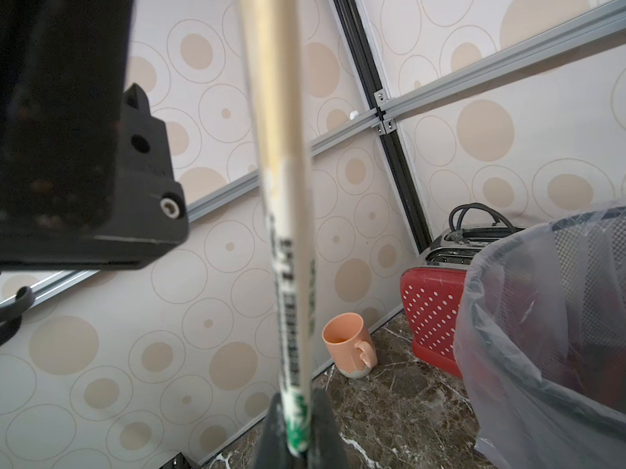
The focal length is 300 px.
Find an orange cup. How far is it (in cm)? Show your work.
Location: (356, 339)
Opposite edges: (331, 355), (370, 336)
Span in the image = √((370 − 331)² + (355 − 336)²) = 43 px
True span ≈ 8.4 cm
Depth = focal length × true span ÷ span in the image = 300 × 8.4 ÷ 43 = 58.6 cm
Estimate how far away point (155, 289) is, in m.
0.588
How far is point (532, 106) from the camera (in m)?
0.444
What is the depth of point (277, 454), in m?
0.068
